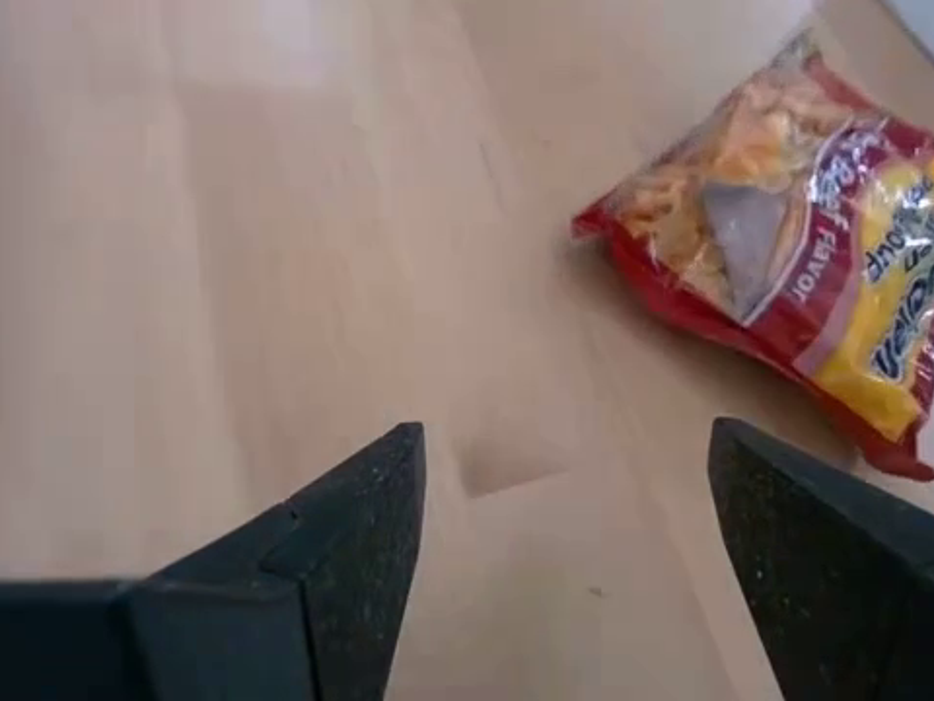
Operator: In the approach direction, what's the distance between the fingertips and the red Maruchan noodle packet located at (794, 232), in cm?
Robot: 8.2
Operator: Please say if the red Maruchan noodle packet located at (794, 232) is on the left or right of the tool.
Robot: right
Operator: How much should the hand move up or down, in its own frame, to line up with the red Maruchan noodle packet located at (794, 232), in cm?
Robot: 2.4 up
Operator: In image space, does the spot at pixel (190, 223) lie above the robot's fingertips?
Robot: yes
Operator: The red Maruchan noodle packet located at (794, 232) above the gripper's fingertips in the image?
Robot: yes
